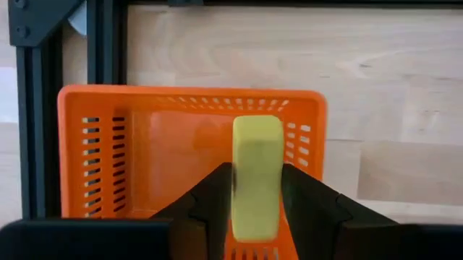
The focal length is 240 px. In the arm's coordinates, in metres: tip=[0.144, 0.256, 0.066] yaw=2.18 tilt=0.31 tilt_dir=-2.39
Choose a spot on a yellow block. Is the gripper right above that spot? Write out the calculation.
Yellow block: at (256, 177)
Spot straight below the gripper: (255, 173)
Offset right in the picture ~ 0.001 m
Offset up in the picture ~ -0.001 m
Picture right, in the arm's axes = (cos(yaw), sin(yaw)) = (cos(2.18), sin(2.18)) = (-0.572, 0.820)
Picture up, in the arm's axes = (-sin(yaw), cos(yaw)) = (-0.820, -0.572)
Move = offset right * picture right + offset up * picture up = 0.001 * (-0.572, 0.820) + (-0.001) * (-0.820, -0.572) = (0.000, 0.001) m
Target = tip + move = (0.144, 0.256) + (0.000, 0.001) = (0.144, 0.257) m
Distance to move = sqrt(0.000**2 + 0.001**2) = 0.001 m
Lined up (within 0.02 m)? 0.001 < 0.02, so yes
